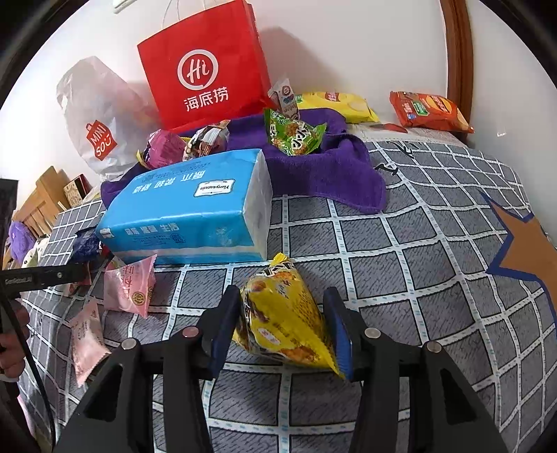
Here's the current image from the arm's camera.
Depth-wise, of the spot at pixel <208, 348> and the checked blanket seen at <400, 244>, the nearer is the spot at pixel <208, 348>.
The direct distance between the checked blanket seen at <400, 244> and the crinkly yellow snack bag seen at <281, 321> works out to 11.1 centimeters.
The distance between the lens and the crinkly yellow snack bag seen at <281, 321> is 9.2 centimeters.
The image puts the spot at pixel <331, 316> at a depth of 9.4 centimeters.
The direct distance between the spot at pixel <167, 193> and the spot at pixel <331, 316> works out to 13.8 centimeters.
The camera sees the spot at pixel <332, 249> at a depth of 15.6 centimeters.
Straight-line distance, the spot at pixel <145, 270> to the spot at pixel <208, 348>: 11.5 centimeters.
